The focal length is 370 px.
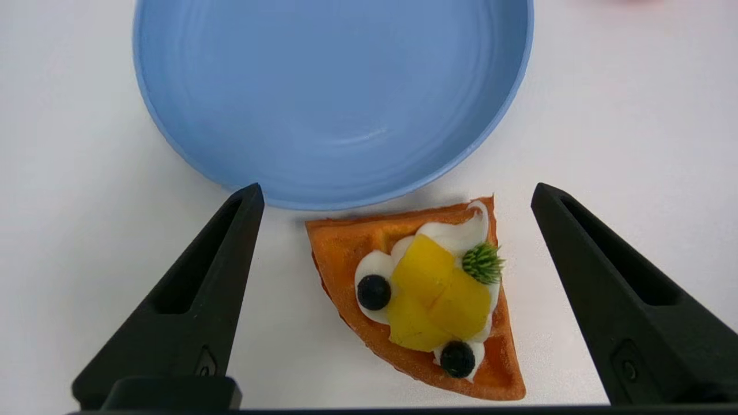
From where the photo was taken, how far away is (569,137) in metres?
0.198

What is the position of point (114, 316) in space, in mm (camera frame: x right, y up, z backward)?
(-136, -54, -192)

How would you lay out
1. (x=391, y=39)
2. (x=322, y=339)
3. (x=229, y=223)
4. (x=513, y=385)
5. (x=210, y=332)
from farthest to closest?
(x=391, y=39)
(x=322, y=339)
(x=513, y=385)
(x=229, y=223)
(x=210, y=332)

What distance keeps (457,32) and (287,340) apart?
7.36 inches

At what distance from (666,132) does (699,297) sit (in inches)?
3.37

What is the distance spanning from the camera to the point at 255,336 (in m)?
0.186

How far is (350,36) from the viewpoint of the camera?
208 millimetres

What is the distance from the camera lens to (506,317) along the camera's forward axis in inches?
5.95

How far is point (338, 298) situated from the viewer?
156 mm

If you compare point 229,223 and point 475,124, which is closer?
point 229,223

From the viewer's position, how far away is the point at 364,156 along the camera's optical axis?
0.196 meters

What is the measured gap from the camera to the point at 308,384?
0.592ft

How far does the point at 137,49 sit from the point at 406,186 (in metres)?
0.152

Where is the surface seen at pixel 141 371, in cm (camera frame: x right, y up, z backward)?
(-3.9, -2.7, -6.2)

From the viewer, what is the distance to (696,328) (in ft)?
0.225

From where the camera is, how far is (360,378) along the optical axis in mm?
180

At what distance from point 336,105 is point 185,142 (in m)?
0.079

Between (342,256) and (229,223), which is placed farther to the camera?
(342,256)

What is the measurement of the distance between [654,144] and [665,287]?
0.154m

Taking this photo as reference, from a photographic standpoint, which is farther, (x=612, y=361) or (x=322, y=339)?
(x=322, y=339)

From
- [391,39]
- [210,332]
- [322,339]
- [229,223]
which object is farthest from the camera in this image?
[391,39]

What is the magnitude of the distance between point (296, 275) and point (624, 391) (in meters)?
0.146

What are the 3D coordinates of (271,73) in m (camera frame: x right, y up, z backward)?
(-0.057, 0.078, -0.207)
